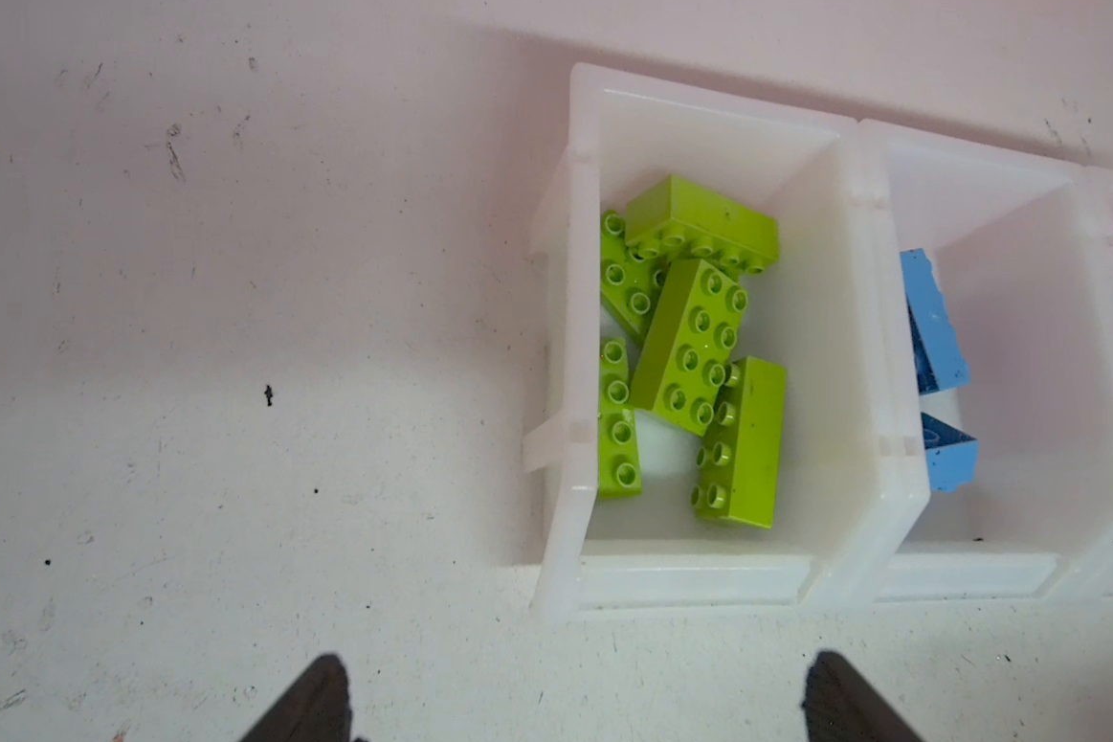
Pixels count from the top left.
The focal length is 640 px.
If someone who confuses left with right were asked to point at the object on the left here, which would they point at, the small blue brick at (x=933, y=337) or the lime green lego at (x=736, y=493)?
the small blue brick
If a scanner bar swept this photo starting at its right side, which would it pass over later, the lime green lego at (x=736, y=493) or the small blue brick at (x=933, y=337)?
the lime green lego
